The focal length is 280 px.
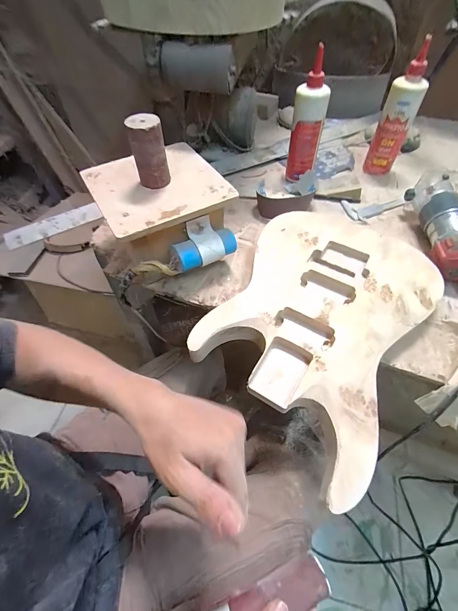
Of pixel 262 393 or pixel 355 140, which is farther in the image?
pixel 355 140

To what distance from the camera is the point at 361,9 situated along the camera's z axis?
2.563ft

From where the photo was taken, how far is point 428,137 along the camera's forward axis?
2.587ft

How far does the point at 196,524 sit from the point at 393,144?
0.820 meters

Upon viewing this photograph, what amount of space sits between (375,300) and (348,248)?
0.116m

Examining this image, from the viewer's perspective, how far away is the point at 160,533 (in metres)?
0.397

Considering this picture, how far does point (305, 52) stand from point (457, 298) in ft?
2.977

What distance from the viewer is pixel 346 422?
0.323 metres

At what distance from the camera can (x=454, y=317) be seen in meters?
0.457

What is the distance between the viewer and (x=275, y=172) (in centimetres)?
72.0

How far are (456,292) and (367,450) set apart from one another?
0.349 metres

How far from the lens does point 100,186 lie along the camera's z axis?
0.451 m

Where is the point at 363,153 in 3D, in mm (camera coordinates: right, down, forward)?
(365, -411, 770)

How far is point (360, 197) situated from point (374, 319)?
368 mm

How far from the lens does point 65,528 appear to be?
27.9 centimetres

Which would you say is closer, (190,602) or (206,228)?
(190,602)

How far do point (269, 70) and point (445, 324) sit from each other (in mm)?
1029

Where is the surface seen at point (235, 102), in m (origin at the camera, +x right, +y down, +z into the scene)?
(0.015, -0.447, 0.625)

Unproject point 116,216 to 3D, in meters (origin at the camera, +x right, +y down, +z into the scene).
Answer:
(-0.163, -0.128, 0.409)

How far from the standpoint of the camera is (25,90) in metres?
1.036

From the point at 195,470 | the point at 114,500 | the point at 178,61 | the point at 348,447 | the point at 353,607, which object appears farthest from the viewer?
the point at 353,607

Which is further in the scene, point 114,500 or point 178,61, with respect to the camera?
point 178,61

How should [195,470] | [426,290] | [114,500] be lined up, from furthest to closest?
[426,290], [114,500], [195,470]
